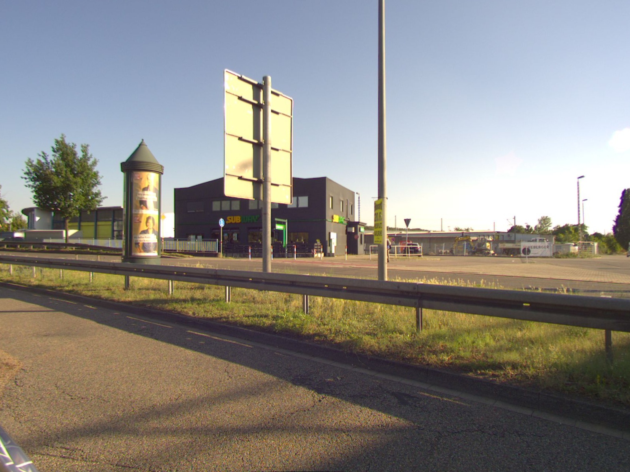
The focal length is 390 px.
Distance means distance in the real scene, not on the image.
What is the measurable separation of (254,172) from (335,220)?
2940cm

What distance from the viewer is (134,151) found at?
53.4ft

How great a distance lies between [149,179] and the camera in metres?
16.2

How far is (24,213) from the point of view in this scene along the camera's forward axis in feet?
186

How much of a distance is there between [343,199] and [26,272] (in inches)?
1243

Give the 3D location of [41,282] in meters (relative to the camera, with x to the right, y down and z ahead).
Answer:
(-8.60, 1.43, 12.12)

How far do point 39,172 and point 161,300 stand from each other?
32.7m

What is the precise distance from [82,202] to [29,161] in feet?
16.6

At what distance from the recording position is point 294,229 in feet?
124

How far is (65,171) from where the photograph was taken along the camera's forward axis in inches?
1320

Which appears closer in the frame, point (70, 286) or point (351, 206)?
point (70, 286)

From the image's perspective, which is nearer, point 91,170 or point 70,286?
point 70,286

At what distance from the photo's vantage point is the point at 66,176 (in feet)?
111

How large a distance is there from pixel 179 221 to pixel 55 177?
1254cm

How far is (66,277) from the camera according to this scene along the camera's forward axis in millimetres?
12225

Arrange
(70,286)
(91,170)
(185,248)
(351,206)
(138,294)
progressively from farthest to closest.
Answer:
1. (351,206)
2. (91,170)
3. (185,248)
4. (70,286)
5. (138,294)

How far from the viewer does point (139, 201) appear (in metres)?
15.9

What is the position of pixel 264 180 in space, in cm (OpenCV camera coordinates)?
(-133, -141, 1016)

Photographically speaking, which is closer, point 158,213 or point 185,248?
point 158,213

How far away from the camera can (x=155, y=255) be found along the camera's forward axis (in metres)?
16.4

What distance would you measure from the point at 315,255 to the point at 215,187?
1436 cm

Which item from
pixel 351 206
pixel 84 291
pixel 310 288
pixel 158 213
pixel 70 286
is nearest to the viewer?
pixel 310 288

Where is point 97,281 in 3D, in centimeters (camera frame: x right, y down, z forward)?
(-627, 128, 1115)
